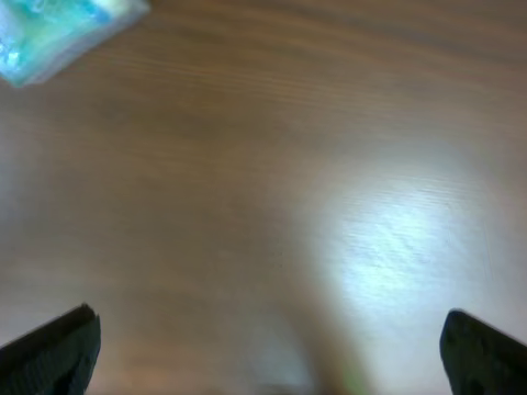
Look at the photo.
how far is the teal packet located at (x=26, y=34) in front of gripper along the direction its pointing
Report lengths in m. Around 0.100 m forward.
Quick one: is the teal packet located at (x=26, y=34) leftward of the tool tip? yes
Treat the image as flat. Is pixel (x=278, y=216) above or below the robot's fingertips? In the image, pixel (x=278, y=216) is above the robot's fingertips.
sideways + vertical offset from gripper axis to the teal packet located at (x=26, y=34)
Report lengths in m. Shift 0.108 m left and 0.072 m up.
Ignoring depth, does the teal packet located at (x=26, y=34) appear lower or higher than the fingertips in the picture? The teal packet located at (x=26, y=34) is higher in the picture.
